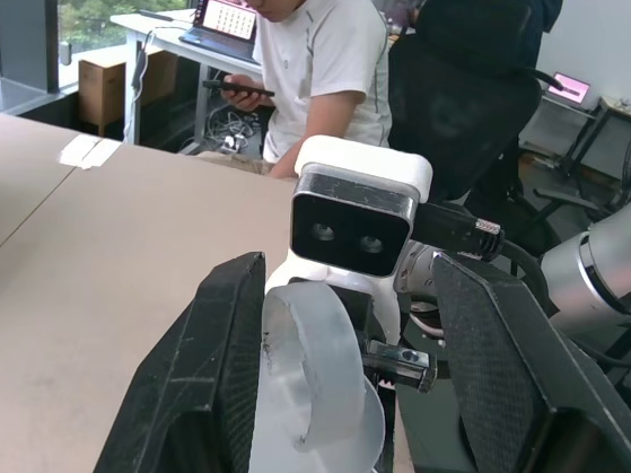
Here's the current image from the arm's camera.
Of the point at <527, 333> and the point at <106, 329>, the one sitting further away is the point at <106, 329>.
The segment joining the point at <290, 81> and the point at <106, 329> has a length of 779 mm.
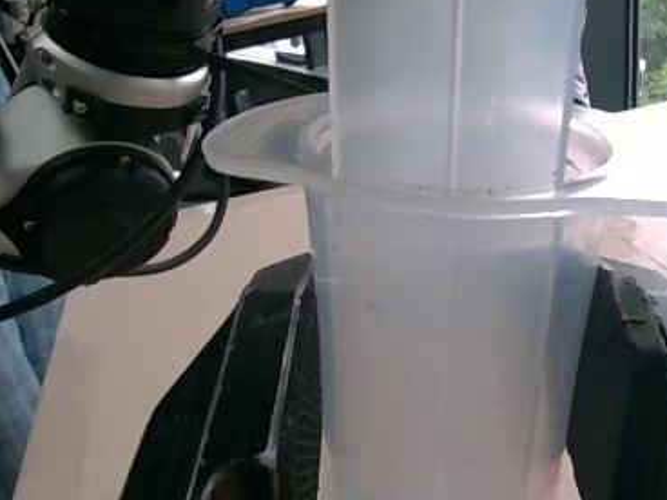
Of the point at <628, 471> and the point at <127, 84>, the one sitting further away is the point at <127, 84>.
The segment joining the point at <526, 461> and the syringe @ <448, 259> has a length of 29 mm.
